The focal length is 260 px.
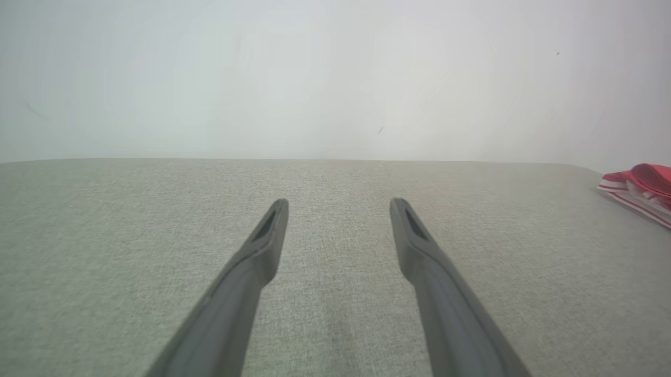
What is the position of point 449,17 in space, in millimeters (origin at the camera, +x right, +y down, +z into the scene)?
(203, -332, 445)

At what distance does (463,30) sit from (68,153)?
746 mm

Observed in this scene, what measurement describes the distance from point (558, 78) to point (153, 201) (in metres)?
0.814

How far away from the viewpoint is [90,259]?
164 millimetres

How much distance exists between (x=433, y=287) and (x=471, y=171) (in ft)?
1.184

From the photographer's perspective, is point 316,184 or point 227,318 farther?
point 316,184

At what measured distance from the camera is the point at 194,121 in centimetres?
44.0

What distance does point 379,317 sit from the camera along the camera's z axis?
15.4 cm

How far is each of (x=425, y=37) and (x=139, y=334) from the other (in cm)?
56.2

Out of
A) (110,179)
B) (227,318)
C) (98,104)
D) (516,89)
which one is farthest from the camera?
(516,89)

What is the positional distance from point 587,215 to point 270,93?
499 mm

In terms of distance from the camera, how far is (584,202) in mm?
333

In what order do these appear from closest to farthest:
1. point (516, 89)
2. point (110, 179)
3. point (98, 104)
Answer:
point (110, 179) < point (98, 104) < point (516, 89)

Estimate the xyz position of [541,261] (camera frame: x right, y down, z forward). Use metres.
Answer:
(0.178, 0.054, 0.214)

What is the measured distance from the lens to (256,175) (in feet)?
0.966

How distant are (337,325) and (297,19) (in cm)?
44.6

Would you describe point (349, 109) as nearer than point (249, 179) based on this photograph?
No

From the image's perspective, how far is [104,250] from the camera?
0.564ft

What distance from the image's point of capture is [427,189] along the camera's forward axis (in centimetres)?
30.3

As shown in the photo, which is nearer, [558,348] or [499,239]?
[558,348]

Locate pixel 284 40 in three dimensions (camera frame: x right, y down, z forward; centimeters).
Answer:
(-8.7, -26.2, 40.8)

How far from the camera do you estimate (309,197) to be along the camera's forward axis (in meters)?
0.255

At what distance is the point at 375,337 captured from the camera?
144mm
